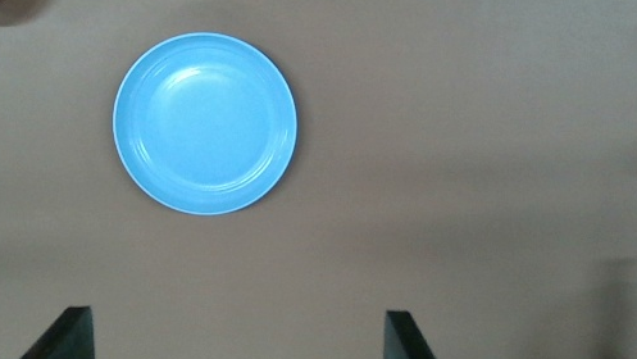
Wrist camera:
- If you stood in front of the camera looking at it, would the blue plate at pixel (203, 108) be on your left?
- No.
- Which way must the camera pan, left or right, for the blue plate at pixel (203, 108) to leave the frame without ever passing the middle?
- Right.
